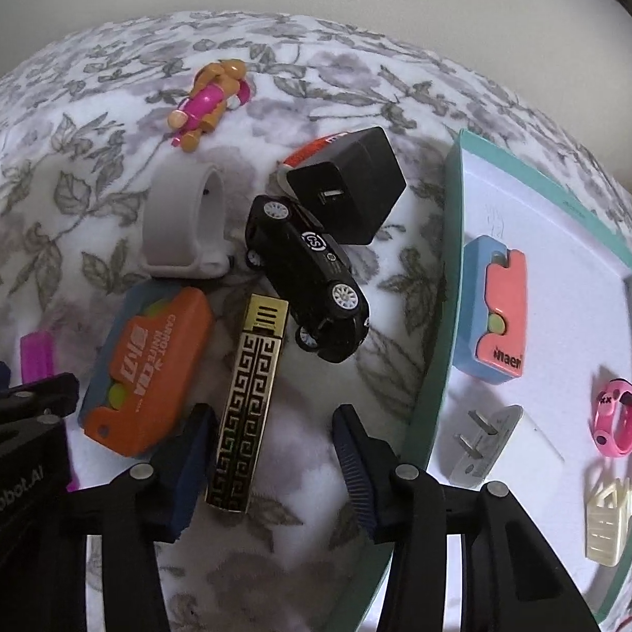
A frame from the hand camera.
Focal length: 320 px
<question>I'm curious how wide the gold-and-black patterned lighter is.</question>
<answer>0.014 m</answer>
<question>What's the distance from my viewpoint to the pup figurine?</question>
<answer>0.158 m</answer>
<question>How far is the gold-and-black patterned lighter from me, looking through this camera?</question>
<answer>0.114 m</answer>
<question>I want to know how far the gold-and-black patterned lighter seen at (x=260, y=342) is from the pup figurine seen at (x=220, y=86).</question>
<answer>0.168 m</answer>
